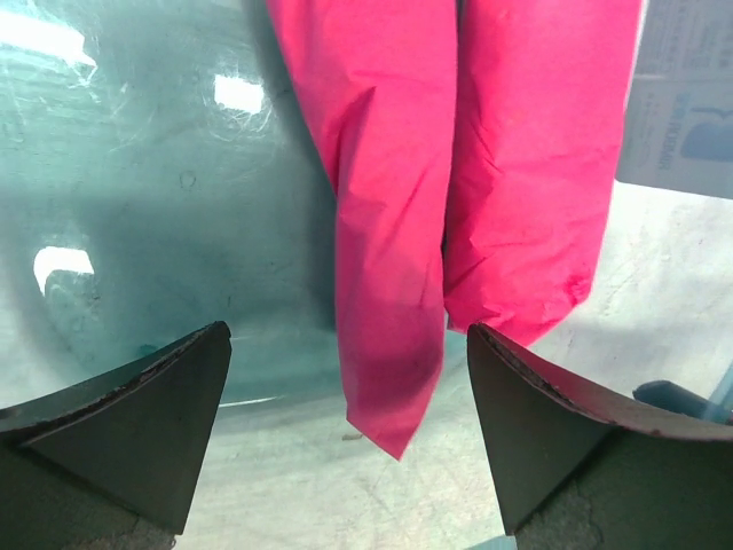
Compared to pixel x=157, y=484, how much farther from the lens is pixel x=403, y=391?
0.049 meters
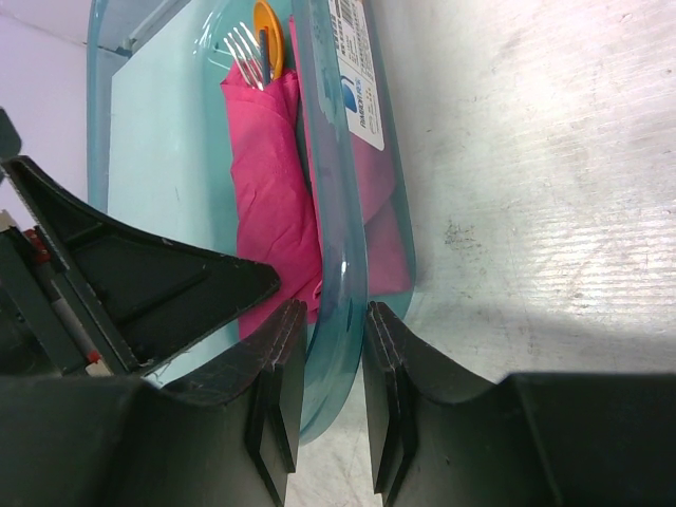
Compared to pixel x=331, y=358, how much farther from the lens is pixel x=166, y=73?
0.293 meters
